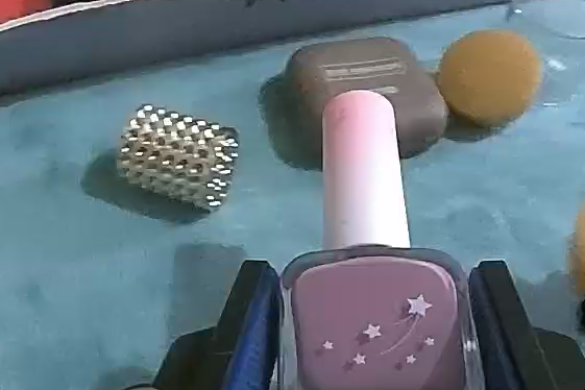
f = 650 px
Question: Suppose wrapping paper unrolled sideways across the frame reached the studded silver cylinder @ (178, 155) first and the purple nail polish bottle @ (376, 354) second. Which edge, right or left, did it start at?
Answer: Left

Question: Would a block dropped immediately to the image-right of the purple nail polish bottle @ (376, 354) crowd the space between the purple nail polish bottle @ (376, 354) and the studded silver cylinder @ (178, 155)?
Answer: No

